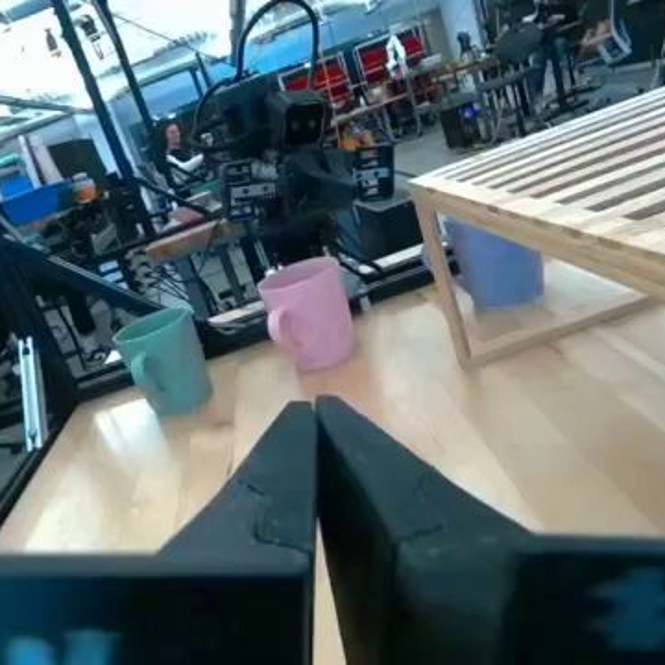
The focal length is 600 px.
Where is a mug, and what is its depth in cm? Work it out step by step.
Position in the image: (157, 342)
Endpoints: (131, 376), (201, 352)
Apparent size = √((201 − 131)² + (376 − 352)²) = 74 px
Actual size ≈ 8.0 cm
Depth = focal length × actual size ÷ apparent size = 600 × 8.0 ÷ 74 = 64.9 cm
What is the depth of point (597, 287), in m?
0.57
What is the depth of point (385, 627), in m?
0.07
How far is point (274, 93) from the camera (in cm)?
60.1
